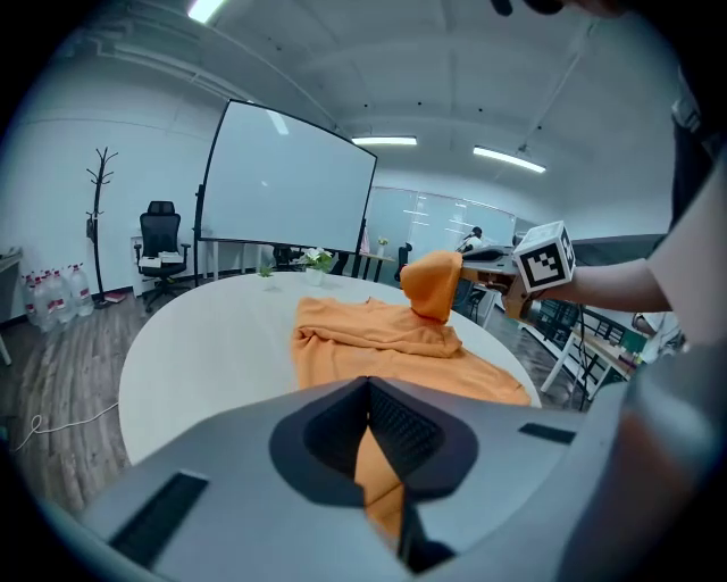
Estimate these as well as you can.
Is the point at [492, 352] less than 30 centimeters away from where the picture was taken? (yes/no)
No
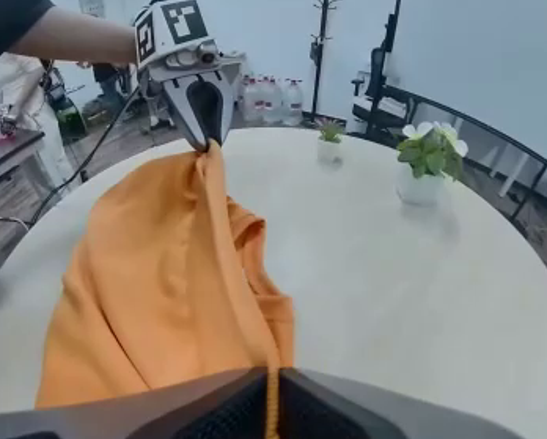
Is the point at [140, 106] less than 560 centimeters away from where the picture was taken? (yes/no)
Yes
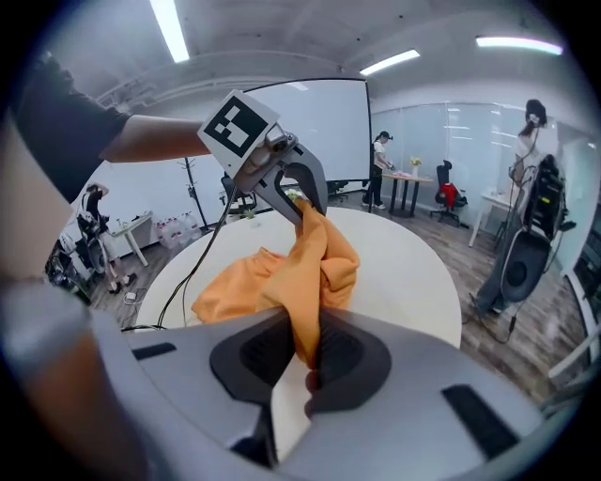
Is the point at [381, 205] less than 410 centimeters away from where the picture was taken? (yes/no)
Yes
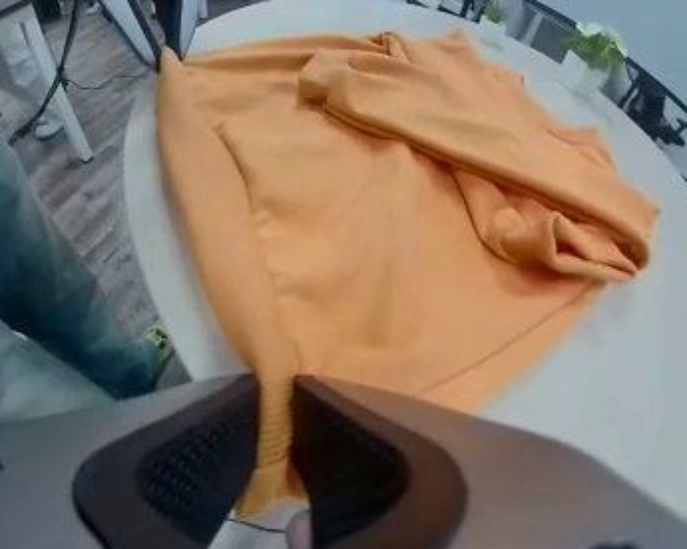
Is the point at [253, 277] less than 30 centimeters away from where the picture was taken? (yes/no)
Yes
